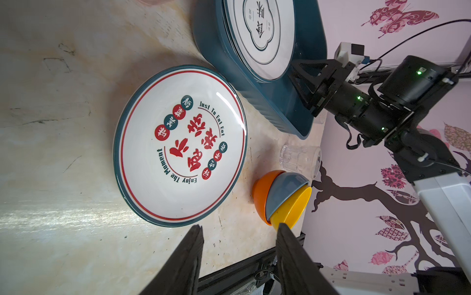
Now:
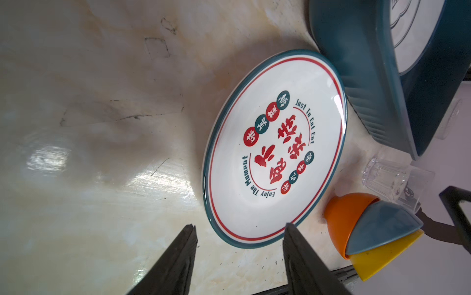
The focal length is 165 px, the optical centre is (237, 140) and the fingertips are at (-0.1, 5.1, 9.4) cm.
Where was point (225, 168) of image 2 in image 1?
[140, 160]
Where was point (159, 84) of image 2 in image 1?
[62, 94]
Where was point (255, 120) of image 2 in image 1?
[163, 119]
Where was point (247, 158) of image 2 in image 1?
[162, 150]
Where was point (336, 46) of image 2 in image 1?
[218, 63]
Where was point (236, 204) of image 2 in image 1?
[158, 192]
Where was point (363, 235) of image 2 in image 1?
[274, 200]
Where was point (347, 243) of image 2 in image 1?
[265, 210]
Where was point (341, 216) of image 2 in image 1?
[260, 191]
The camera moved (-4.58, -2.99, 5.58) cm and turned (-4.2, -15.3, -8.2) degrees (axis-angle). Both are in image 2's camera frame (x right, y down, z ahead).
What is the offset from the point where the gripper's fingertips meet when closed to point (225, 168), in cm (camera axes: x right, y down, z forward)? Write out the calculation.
Match in image 1: (140, 160)
Lens distortion: small
With the camera's turn undone = (140, 160) rotated by (4.2, 15.3, 8.2) degrees = (192, 137)
Shift in x = 192 - 225 = -33 px
Pixels from centre = 192 - 237 = -45 px
Depth = (focal length × move right - pixels from centre × move ahead) / shift = (165 × (-4.58) - (-45) × 5.58) / (-33) = (-755.7 - (-251.1)) / (-33) = -504.6 / (-33) = 15.3 cm
Right of the camera ≈ -1.1 cm
Down from the camera ≈ 2.4 cm
From the fingertips = (right, down, depth) - fingertips = (-1.1, 2.4, 15.3) - (-0.1, 5.1, 9.4) = (-1.0, -2.7, 5.9) cm
Between the fingers? no
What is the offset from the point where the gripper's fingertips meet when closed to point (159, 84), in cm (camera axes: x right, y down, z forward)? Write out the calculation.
Match in image 1: (62, 94)
Lens distortion: small
With the camera's turn undone = (62, 94) rotated by (4.2, 15.3, 8.2) degrees = (140, 73)
Shift in x = 140 - 159 = -19 px
Pixels from centre = 140 - 237 = -97 px
Depth = (focal length × move right - pixels from centre × move ahead) / shift = (165 × (-4.58) - (-97) × 5.58) / (-19) = (-755.7 - (-541.26)) / (-19) = -214.44 / (-19) = 11.3 cm
Right of the camera ≈ -5.4 cm
Down from the camera ≈ -3.6 cm
From the fingertips = (right, down, depth) - fingertips = (-5.4, -3.6, 11.3) - (-0.1, 5.1, 9.4) = (-5.3, -8.7, 1.9) cm
Between the fingers? no
